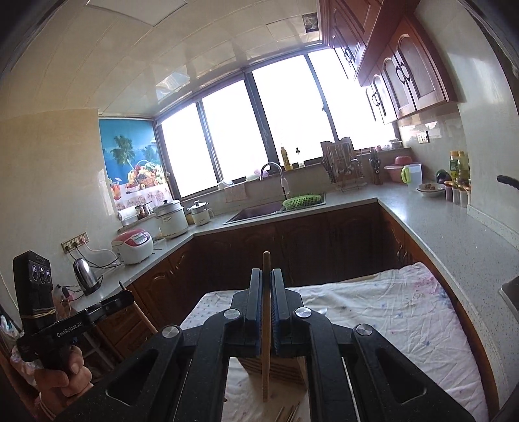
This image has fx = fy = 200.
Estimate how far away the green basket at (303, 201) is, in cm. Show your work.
True span ~ 28.7 cm
Edge pixels: (283, 205), (321, 197)
Span in the image = sqrt((321 - 283)**2 + (205 - 197)**2) = 39 px
Depth = focal length * true span / span in the image = 200 * 28.7 / 39 = 147.2 cm
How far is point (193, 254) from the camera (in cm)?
154.6
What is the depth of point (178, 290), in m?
1.303
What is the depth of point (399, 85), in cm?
70.9
